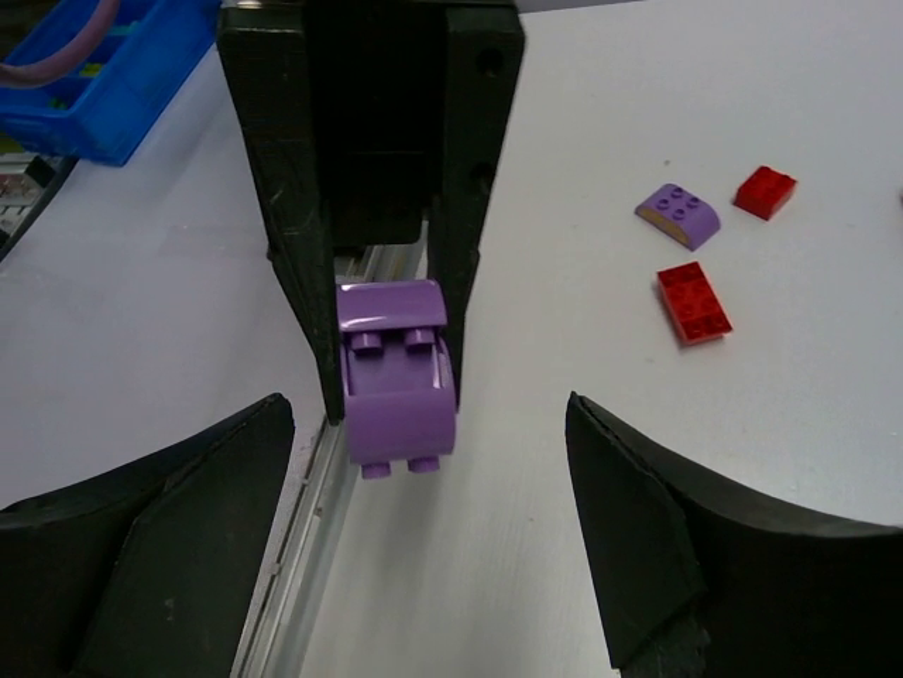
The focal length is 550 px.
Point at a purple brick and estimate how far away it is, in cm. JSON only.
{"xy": [672, 211], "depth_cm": 44.2}
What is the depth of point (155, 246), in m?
0.611
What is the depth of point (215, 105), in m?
0.725
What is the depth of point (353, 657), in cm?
35.6
